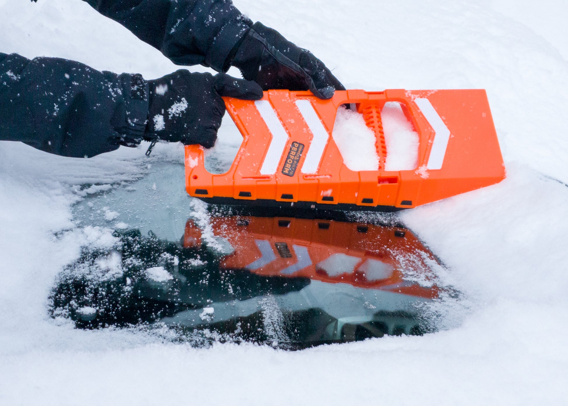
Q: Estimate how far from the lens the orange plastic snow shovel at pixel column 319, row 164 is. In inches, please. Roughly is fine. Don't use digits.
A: twenty-two inches
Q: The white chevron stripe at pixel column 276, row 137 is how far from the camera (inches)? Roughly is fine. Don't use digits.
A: twenty-three inches
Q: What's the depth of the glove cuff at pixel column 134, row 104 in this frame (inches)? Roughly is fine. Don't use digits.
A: twenty-two inches
